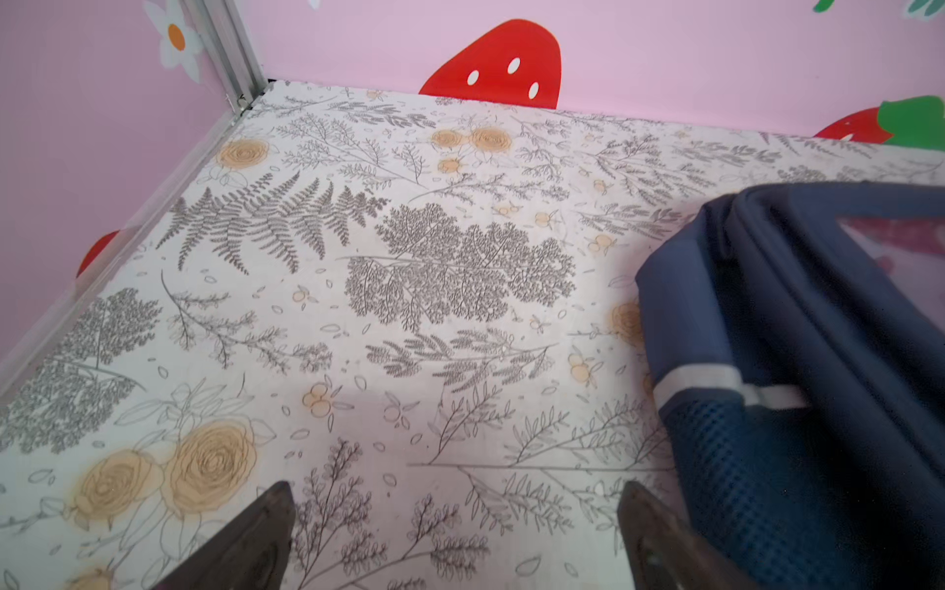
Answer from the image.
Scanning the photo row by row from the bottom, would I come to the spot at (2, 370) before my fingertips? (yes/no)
No

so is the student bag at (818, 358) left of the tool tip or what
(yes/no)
No

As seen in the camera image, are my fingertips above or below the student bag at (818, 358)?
Below

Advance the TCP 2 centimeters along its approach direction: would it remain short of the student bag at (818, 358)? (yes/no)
Yes

